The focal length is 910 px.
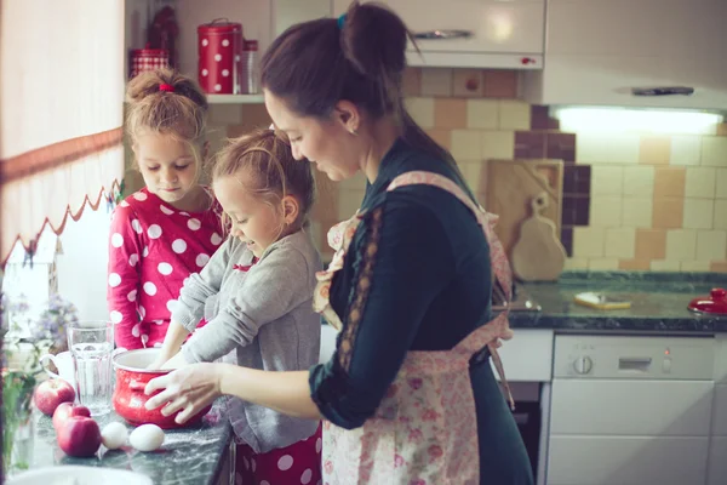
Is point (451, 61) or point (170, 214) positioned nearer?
point (170, 214)

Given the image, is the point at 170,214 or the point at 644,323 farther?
the point at 644,323

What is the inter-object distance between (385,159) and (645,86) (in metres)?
1.86

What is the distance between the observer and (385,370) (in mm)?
1219

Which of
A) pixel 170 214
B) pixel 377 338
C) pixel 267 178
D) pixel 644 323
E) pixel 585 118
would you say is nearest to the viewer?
pixel 377 338

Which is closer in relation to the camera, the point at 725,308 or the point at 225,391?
the point at 225,391

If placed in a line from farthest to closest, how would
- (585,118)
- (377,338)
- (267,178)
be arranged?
(585,118), (267,178), (377,338)

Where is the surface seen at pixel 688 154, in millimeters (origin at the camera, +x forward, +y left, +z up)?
(3312, -1183, 319)

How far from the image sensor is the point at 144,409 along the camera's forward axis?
1.52 metres

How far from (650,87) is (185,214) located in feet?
5.36

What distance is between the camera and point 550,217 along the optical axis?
10.8 ft

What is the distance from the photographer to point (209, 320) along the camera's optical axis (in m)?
1.82

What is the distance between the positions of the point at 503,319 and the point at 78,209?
78 cm

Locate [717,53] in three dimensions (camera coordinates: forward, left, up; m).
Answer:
(2.92, -1.14, 0.60)

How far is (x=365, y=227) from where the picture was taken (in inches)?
48.9

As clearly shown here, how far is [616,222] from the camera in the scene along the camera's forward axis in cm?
335

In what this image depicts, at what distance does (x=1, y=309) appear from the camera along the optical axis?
5.40ft

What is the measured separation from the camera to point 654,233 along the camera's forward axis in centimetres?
336

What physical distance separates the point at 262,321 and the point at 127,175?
4.63ft

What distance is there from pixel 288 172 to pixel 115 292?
1.91ft

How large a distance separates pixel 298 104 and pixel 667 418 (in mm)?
2001

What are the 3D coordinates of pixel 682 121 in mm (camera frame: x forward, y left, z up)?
(3275, -1148, 433)

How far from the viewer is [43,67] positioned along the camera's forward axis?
136 cm
